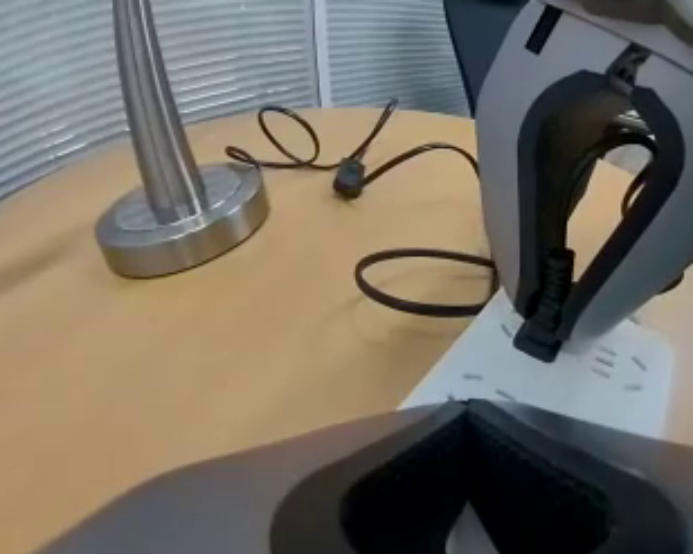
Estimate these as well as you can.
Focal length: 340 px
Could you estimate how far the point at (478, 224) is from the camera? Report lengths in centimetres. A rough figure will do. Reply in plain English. In this image, the depth of the point at (478, 224) is roughly 25 centimeters.
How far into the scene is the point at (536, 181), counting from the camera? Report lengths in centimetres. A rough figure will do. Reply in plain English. Seen from the camera, the point at (536, 181) lies at a depth of 10 centimeters.
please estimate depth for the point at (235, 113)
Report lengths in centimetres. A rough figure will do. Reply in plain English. The range from the camera to the point at (235, 113) is 74 centimeters.
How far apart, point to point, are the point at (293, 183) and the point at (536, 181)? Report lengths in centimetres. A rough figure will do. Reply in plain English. Straight-line distance, the point at (293, 183) to the point at (536, 181): 28 centimeters.
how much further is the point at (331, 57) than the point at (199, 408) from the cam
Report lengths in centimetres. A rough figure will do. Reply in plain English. Relative to the point at (199, 408), the point at (331, 57) is further back by 62 centimeters.
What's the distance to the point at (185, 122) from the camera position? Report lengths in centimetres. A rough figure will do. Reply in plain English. The distance from the camera to the point at (185, 122) is 69 centimeters.
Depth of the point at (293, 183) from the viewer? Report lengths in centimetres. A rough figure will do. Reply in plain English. The scene depth at the point at (293, 183) is 34 centimeters.
